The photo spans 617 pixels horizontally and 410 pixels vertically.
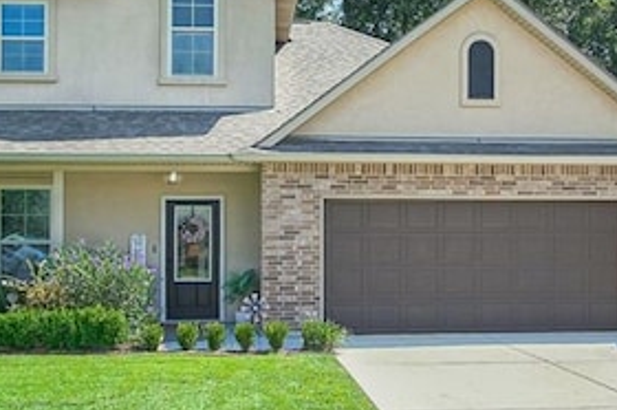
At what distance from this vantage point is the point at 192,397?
8535 millimetres

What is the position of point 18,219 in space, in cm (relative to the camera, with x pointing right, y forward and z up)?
(-493, 1470, -24)

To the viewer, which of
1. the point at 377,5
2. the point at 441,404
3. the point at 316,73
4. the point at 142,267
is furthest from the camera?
the point at 377,5

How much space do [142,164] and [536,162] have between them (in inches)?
245

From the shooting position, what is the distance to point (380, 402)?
8.67m

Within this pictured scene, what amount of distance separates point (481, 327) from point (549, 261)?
1.60m

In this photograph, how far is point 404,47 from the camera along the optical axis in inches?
554

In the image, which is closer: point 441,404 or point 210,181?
point 441,404

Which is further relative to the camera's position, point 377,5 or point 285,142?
point 377,5

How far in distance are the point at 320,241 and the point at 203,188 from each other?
8.26 feet

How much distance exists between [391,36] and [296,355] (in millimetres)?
19888

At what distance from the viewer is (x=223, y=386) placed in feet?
29.8

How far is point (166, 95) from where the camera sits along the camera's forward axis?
50.6ft

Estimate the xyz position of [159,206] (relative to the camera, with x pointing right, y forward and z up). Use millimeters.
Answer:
(-2555, 14855, -15)

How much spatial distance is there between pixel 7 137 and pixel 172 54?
3.32 metres

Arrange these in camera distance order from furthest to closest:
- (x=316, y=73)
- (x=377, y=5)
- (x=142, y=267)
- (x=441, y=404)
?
(x=377, y=5)
(x=316, y=73)
(x=142, y=267)
(x=441, y=404)

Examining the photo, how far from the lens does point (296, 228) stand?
13569 mm

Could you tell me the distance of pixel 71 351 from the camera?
38.5ft

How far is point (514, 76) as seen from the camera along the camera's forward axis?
14439 millimetres

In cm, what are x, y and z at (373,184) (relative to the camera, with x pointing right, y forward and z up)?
(103, 1373, 34)

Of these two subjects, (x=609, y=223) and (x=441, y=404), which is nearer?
(x=441, y=404)

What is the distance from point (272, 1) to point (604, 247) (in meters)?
7.20

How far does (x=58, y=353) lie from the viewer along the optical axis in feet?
37.9
